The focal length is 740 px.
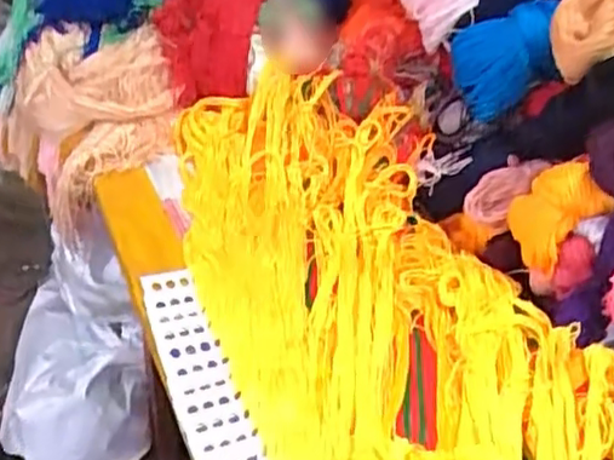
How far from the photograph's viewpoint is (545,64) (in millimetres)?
747

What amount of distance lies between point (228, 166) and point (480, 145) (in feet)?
1.011

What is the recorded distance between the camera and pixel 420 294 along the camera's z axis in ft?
2.266

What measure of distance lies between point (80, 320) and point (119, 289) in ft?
0.624

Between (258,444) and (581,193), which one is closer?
(258,444)

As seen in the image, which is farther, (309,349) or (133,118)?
(133,118)

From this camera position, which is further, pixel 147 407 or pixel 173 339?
pixel 147 407

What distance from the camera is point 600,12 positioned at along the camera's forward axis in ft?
2.244

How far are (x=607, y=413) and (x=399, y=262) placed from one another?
25.1 cm

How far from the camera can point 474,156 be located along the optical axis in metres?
0.775

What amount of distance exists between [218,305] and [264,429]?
0.147m

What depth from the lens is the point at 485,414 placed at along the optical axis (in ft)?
1.899

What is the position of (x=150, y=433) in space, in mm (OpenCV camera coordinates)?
(-262, 343, 1254)

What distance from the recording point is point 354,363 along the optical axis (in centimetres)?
65.3

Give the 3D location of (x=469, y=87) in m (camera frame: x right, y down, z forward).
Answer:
(0.169, -0.149, 0.767)

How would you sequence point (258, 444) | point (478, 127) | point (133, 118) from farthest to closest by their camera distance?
1. point (133, 118)
2. point (478, 127)
3. point (258, 444)

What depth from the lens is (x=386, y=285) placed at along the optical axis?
704 mm

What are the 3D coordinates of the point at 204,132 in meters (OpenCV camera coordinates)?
(-0.130, -0.123, 0.938)

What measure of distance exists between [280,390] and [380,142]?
335 mm

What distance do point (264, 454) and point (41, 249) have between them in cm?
125.2

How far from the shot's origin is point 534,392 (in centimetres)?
57.7

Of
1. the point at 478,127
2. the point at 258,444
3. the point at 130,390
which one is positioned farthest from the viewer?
the point at 130,390

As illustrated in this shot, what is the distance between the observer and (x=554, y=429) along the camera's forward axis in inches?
21.73
